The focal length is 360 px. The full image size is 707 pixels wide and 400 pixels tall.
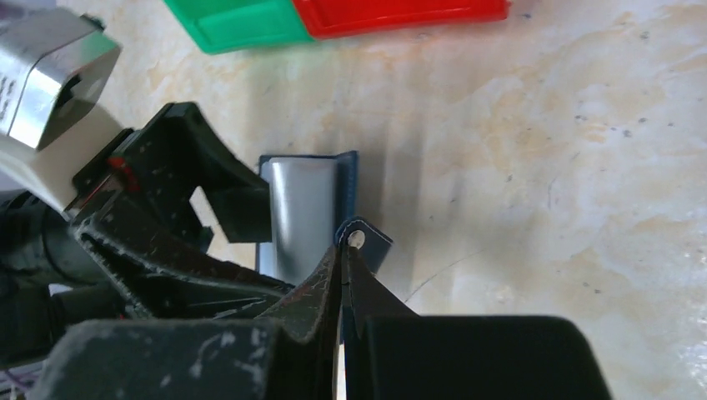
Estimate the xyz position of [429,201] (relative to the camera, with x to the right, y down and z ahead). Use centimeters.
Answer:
(4.6, -0.1, 22.1)

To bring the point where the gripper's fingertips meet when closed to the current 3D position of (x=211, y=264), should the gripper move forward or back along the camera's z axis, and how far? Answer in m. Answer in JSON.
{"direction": "forward", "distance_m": 0.020}

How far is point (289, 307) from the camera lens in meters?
0.083

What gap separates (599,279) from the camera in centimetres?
17.2

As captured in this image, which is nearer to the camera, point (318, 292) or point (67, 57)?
point (318, 292)

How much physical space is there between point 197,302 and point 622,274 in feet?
0.665

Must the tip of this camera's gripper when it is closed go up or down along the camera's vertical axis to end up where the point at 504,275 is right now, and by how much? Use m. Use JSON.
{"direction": "down", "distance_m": 0.020}

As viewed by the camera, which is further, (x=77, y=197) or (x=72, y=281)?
(x=72, y=281)

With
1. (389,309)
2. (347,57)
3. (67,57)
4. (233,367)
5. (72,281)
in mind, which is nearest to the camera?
(233,367)

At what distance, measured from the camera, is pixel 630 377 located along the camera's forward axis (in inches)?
6.58

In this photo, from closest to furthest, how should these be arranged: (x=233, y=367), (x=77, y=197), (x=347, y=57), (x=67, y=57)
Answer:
(x=233, y=367), (x=67, y=57), (x=77, y=197), (x=347, y=57)

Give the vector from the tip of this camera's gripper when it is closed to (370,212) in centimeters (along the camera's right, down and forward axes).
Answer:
(1.5, -1.4, 9.7)

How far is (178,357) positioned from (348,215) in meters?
0.175

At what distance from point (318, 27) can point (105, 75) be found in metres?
0.119

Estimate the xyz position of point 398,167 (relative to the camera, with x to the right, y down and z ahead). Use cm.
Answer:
(2.9, -2.3, 23.2)

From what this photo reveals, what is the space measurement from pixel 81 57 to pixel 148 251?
0.077 m

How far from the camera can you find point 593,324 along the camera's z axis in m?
0.175

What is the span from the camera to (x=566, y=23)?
175mm

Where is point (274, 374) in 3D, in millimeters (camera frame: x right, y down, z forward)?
(-7, 16, 33)

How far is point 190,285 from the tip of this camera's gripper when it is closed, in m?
0.076

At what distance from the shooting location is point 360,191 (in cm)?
25.0

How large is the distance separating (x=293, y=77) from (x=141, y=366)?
276 millimetres

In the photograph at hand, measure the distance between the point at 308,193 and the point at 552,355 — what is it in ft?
0.579

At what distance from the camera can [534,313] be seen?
0.190 metres

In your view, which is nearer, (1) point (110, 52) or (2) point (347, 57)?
(1) point (110, 52)

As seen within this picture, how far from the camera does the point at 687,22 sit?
0.151 m

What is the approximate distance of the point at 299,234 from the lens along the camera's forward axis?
20.6 cm
